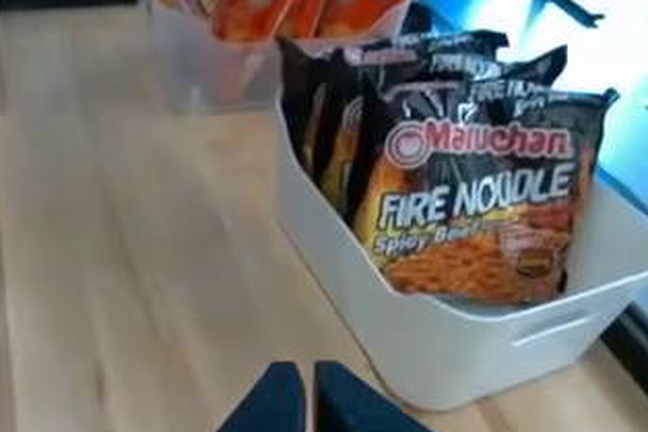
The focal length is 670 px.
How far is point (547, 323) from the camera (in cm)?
30.5
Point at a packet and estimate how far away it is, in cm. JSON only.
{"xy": [481, 145], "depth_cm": 34.0}
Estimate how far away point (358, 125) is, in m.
0.34
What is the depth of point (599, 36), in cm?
280.6
